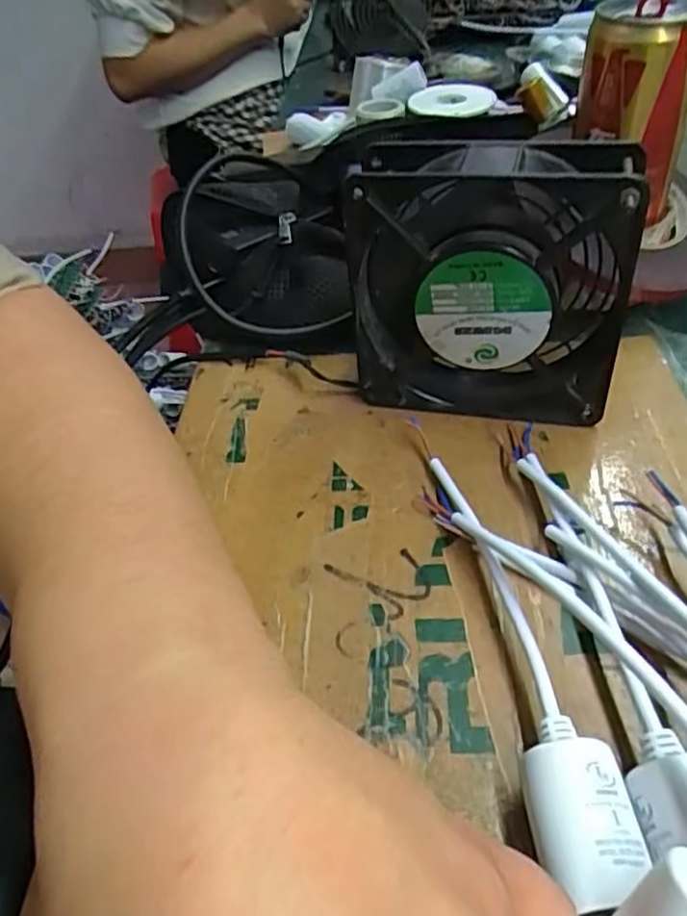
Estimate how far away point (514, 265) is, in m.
0.292
